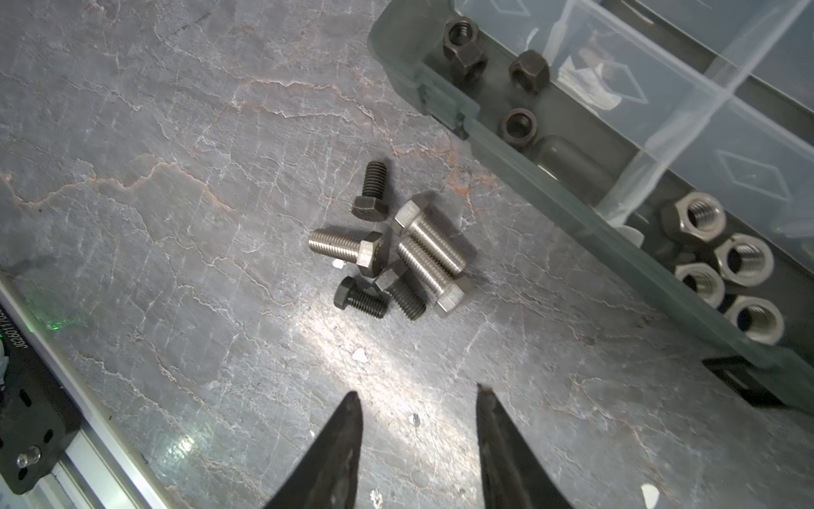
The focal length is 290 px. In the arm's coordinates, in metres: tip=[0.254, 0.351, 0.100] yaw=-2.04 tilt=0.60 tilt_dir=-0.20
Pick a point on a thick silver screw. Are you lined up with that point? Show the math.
Thick silver screw: at (450, 290)
Where the gripper would land if it went straight down: (440, 350)
Offset right in the image ≈ 0.009 m
Offset up in the image ≈ 0.036 m
Image right, in the arm's axes = (cos(yaw), sin(yaw)) = (cos(-2.04), sin(-2.04)) = (-0.452, -0.892)
Image up, in the arm's axes = (-sin(yaw), cos(yaw)) = (0.892, -0.452)
Move = offset right · image right + offset up · image up = 0.009 · (-0.452, -0.892) + 0.036 · (0.892, -0.452) = (0.028, -0.024) m
Target = tip + move = (0.254, 0.351) + (0.028, -0.024) = (0.282, 0.327) m
Distance to move = √(0.028² + (-0.024)²) = 0.037 m
Lined up (within 0.02 m)? 0.037 ≥ 0.02, so no
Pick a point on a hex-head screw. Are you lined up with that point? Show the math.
Hex-head screw: at (369, 209)
Where the gripper would land if it went straight down: (440, 350)
Offset right in the image ≈ -0.040 m
Offset up in the image ≈ 0.081 m
Image right, in the arm's axes = (cos(yaw), sin(yaw)) = (cos(-2.04), sin(-2.04)) = (-0.452, -0.892)
Image up, in the arm's axes = (-sin(yaw), cos(yaw)) = (0.892, -0.452)
Move = offset right · image right + offset up · image up = -0.040 · (-0.452, -0.892) + 0.081 · (0.892, -0.452) = (0.090, -0.001) m
Target = tip + move = (0.254, 0.351) + (0.090, -0.001) = (0.344, 0.350) m
Distance to move = √(0.090² + (-0.001)²) = 0.090 m
Lined up (within 0.02 m)? 0.090 ≥ 0.02, so no
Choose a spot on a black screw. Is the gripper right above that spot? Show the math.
Black screw: at (349, 295)
Where the gripper would land if it went straight down: (440, 350)
Offset right in the image ≈ -0.056 m
Offset up in the image ≈ 0.032 m
Image right, in the arm's axes = (cos(yaw), sin(yaw)) = (cos(-2.04), sin(-2.04)) = (-0.452, -0.892)
Image up, in the arm's axes = (-sin(yaw), cos(yaw)) = (0.892, -0.452)
Move = offset right · image right + offset up · image up = -0.056 · (-0.452, -0.892) + 0.032 · (0.892, -0.452) = (0.054, 0.035) m
Target = tip + move = (0.254, 0.351) + (0.054, 0.035) = (0.308, 0.386) m
Distance to move = √(0.054² + 0.035²) = 0.064 m
Lined up (within 0.02 m)? 0.064 ≥ 0.02, so no
